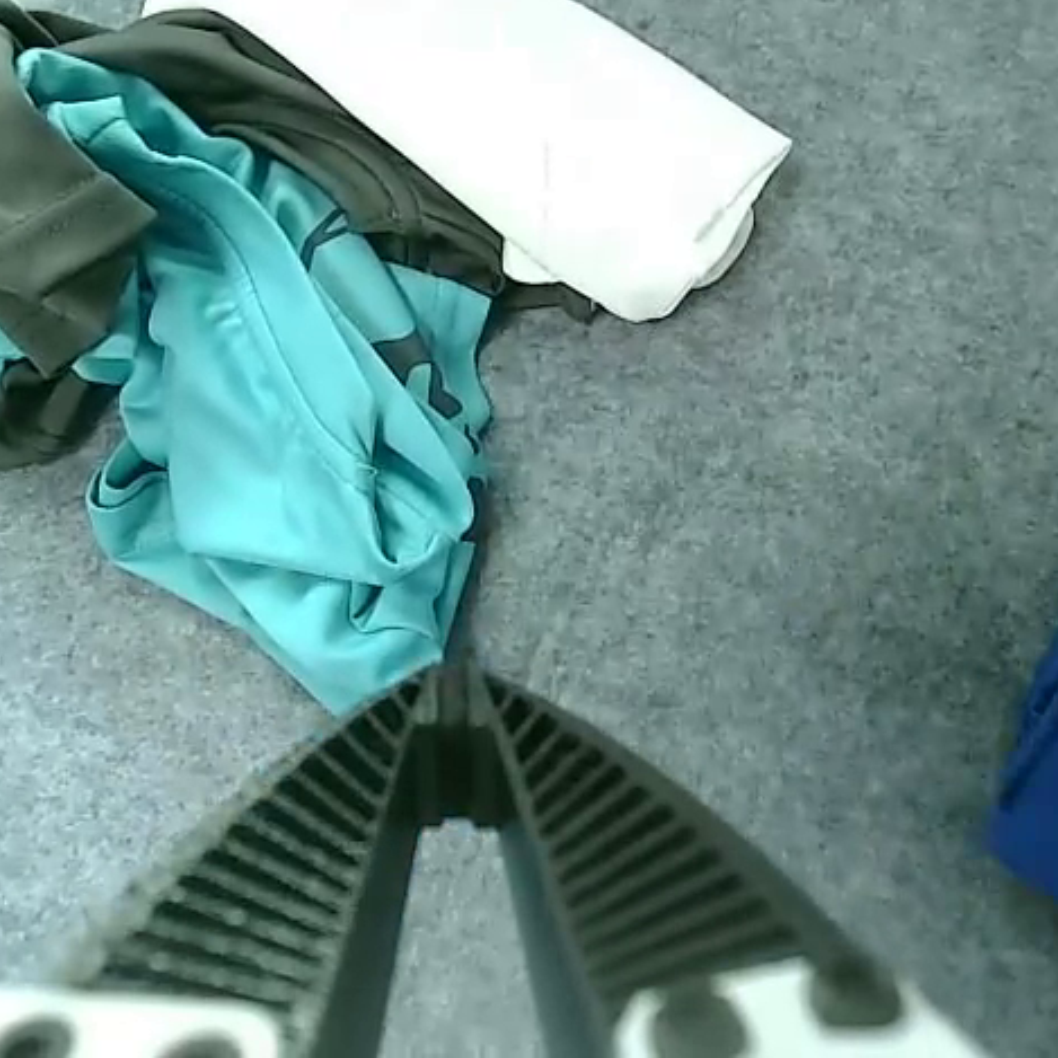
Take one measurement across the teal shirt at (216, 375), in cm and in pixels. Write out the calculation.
Physical size ≈ 13.0 cm
Edge pixels: (103, 547), (333, 201)
Size in pixels = √((333 - 103)² + (547 - 201)²) = 415 px
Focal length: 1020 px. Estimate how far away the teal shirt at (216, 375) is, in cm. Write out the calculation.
Depth = focal length · physical size / size in pixels = 1020 · 13.0 / 415 = 32.0 cm
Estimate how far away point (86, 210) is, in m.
0.263
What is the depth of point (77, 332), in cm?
30.4
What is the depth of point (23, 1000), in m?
0.074
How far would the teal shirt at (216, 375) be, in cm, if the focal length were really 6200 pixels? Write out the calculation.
Depth = focal length · physical size / size in pixels = 6200 · 13.0 / 415 = 194.2 cm
